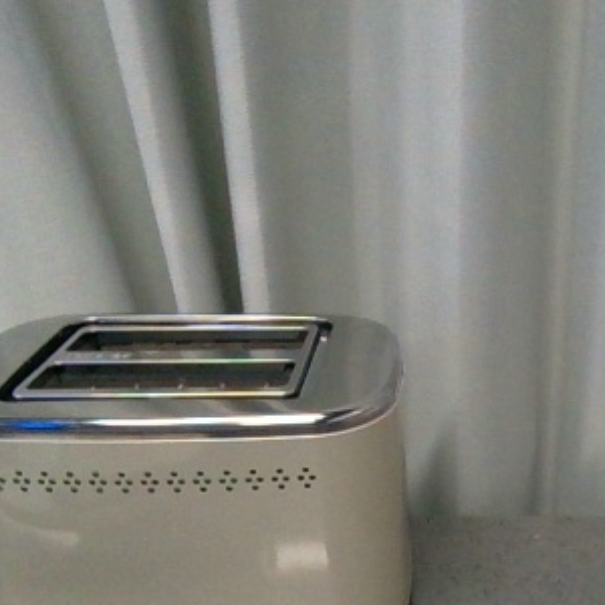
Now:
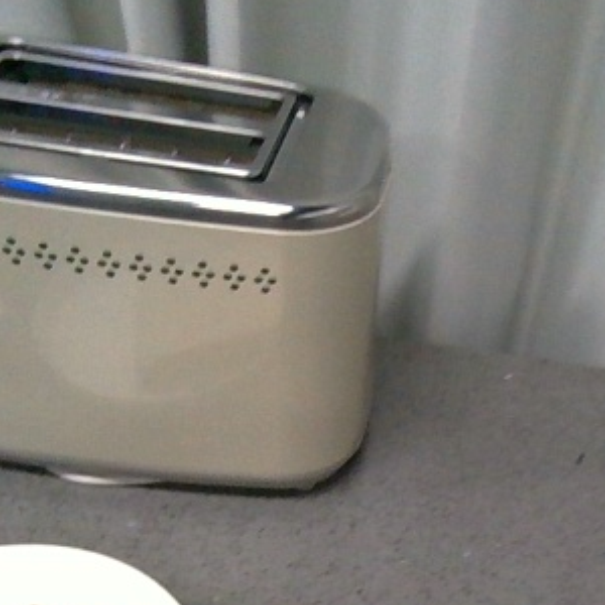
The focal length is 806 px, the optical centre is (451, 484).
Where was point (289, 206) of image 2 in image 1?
[321, 414]
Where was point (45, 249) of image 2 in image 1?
[123, 477]
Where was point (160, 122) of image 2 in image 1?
[208, 362]
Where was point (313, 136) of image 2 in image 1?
[336, 354]
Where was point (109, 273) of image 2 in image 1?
[176, 489]
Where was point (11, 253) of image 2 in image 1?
[95, 484]
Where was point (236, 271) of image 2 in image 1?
[282, 473]
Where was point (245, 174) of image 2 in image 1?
[281, 394]
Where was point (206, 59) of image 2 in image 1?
[241, 307]
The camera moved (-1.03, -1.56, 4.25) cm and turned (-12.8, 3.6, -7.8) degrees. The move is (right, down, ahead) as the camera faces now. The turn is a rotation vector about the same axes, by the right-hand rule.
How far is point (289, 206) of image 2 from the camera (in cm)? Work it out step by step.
Same point in image 1: (321, 414)
Lens distortion: small
Corrected for the turn = (321, 414) rotated by (12.8, -3.6, 7.8) degrees = (285, 202)
Parallax in x = 285 − 289 = -4 px, too small to triangulate
Estimated depth ≈ 33.7 cm
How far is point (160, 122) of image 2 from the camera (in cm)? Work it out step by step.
Same point in image 1: (208, 362)
Lens distortion: small
Corrected for the turn = (208, 362) rotated by (12.8, -3.6, 7.8) degrees = (167, 124)
Parallax in x = 167 − 160 = 7 px, too small to triangulate
Estimated depth ≈ 37.4 cm
